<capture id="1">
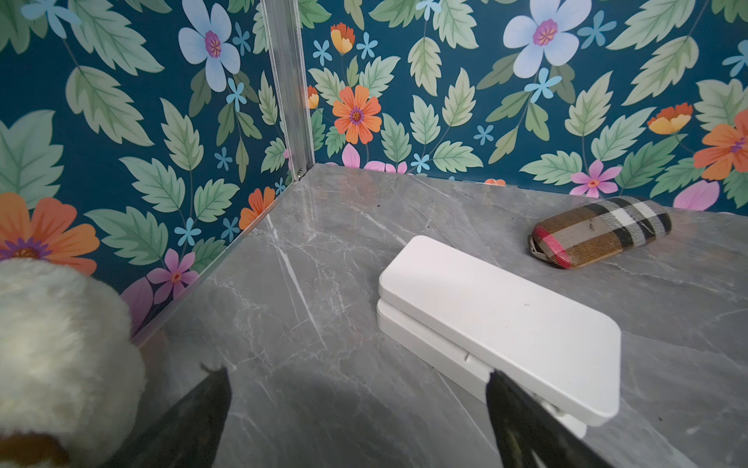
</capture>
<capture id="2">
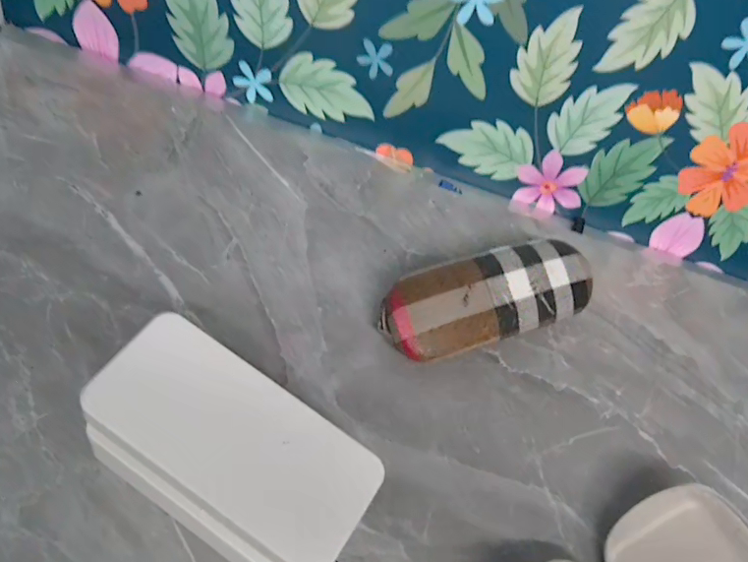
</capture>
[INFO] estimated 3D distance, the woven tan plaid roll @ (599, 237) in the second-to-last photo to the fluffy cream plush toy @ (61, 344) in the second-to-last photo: 400 millimetres
